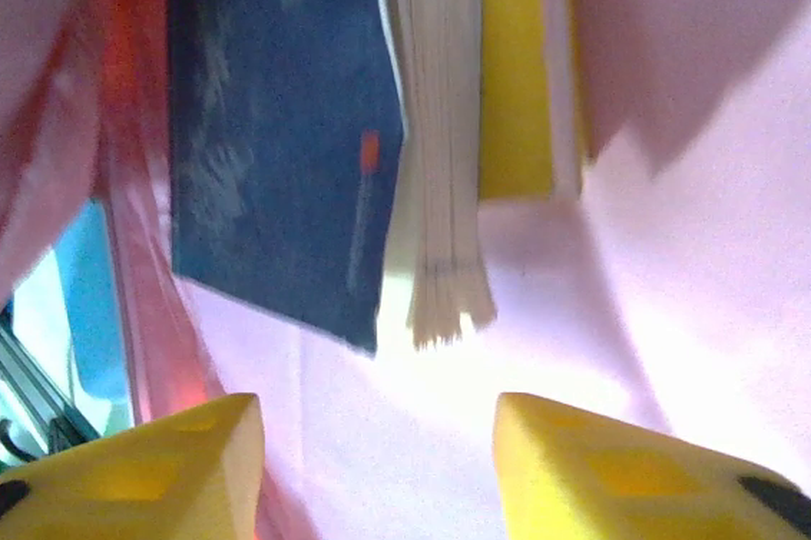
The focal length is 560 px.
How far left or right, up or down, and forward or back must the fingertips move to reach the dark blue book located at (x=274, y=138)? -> left 2.5 cm, up 2.9 cm, forward 6.2 cm
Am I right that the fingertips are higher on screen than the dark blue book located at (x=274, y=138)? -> no
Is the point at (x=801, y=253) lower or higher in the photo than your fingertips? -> higher
